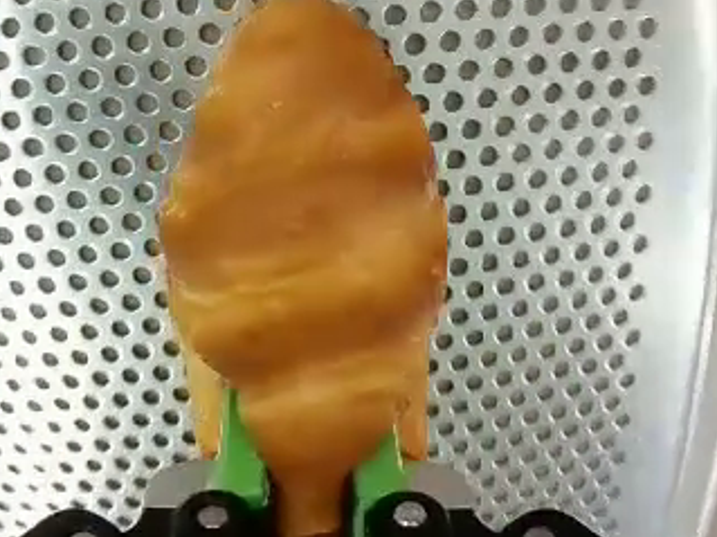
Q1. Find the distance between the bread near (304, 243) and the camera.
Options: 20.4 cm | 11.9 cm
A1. 11.9 cm

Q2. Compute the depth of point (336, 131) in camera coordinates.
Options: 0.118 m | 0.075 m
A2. 0.118 m

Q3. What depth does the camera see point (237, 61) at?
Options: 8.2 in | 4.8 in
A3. 4.8 in

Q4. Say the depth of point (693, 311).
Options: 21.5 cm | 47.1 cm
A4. 21.5 cm

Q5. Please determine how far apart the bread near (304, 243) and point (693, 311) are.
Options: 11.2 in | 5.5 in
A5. 5.5 in

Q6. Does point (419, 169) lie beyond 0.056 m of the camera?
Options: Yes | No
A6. Yes

